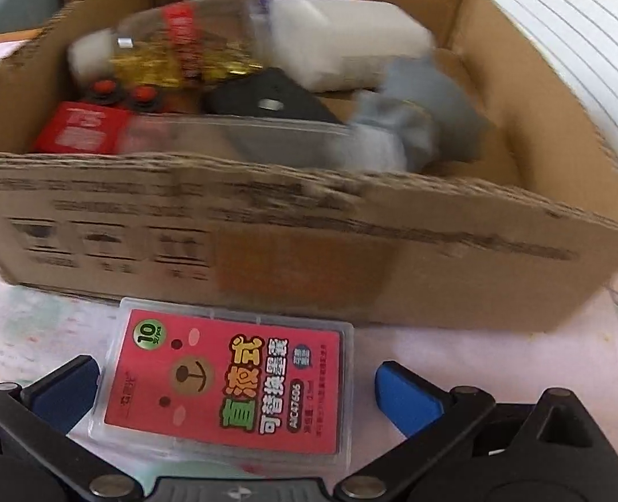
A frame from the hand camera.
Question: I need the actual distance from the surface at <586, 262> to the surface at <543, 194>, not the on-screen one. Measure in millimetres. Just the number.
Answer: 74

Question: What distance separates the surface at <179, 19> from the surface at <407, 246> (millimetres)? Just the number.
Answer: 144

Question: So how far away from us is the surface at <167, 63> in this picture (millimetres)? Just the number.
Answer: 175

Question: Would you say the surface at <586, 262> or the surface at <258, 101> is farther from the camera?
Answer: surface at <258, 101>

